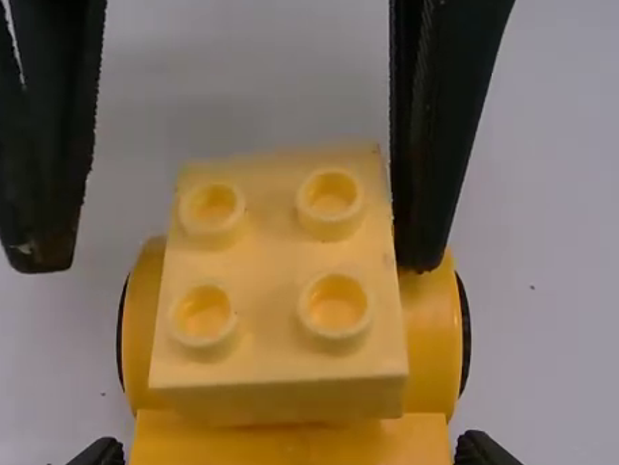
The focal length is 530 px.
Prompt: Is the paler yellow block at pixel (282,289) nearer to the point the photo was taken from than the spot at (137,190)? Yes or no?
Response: Yes

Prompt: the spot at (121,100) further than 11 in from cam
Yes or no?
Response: No

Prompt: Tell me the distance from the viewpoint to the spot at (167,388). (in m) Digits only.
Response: 0.064

